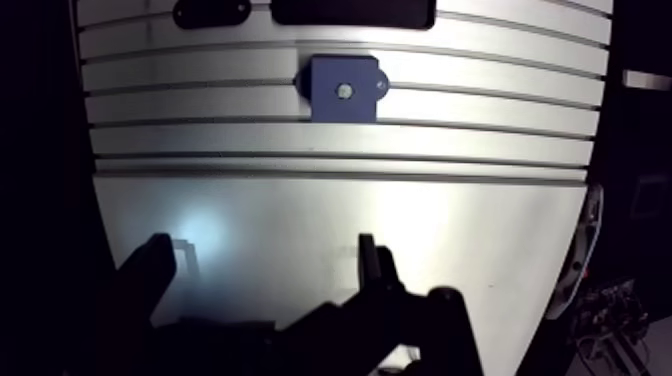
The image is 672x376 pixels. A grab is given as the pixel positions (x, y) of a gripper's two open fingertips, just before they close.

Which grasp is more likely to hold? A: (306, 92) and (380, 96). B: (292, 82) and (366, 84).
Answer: A

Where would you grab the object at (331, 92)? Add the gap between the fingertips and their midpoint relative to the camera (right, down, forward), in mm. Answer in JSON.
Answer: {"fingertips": [[305, 86], [381, 88]], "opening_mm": 90, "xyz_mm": [14, -131, 439]}

